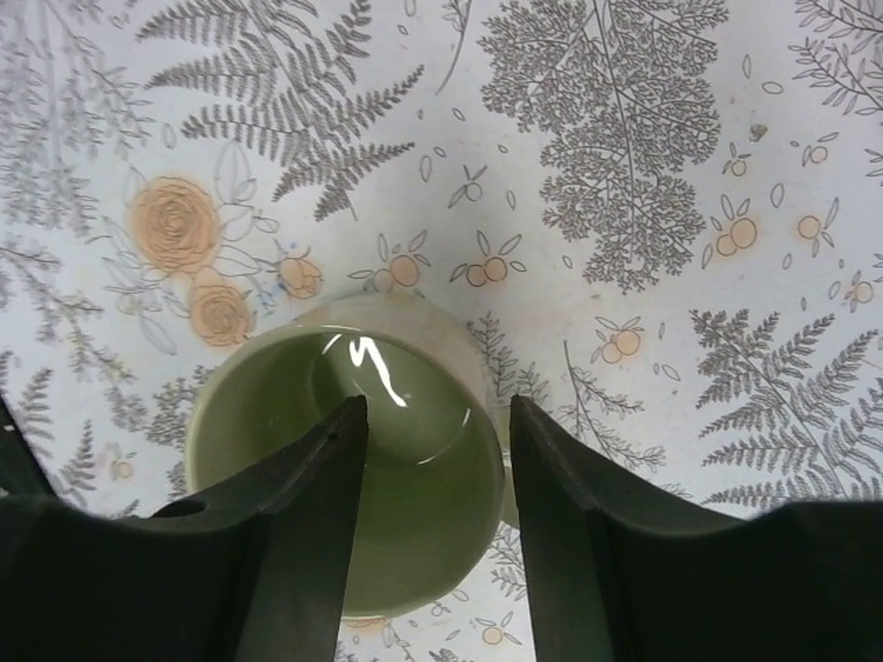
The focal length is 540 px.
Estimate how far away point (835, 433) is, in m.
0.218
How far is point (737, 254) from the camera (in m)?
0.208
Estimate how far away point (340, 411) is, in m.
0.128
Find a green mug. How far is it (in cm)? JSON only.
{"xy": [433, 488], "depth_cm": 19.7}
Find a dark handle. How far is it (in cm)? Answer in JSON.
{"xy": [22, 476], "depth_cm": 25.7}
